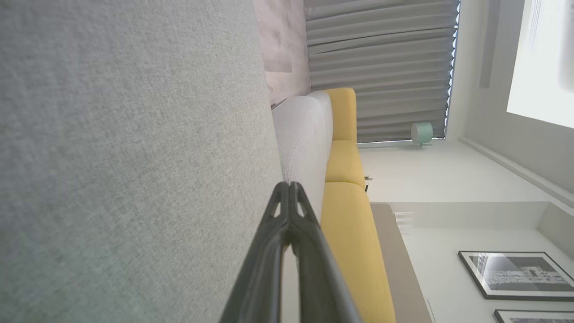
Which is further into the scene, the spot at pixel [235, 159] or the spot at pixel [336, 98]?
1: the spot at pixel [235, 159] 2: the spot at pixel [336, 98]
2

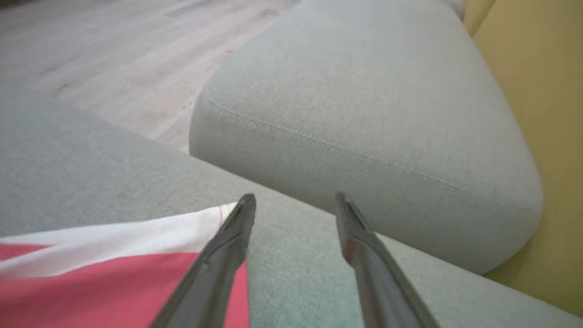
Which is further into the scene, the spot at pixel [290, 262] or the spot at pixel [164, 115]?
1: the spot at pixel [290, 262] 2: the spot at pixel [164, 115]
2

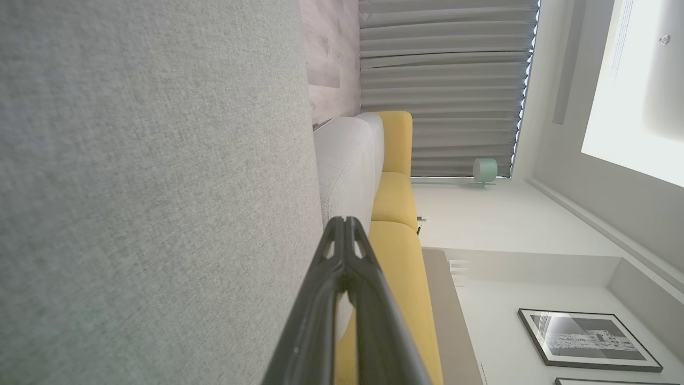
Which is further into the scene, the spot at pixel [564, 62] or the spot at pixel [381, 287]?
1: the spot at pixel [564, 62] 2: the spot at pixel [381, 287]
1

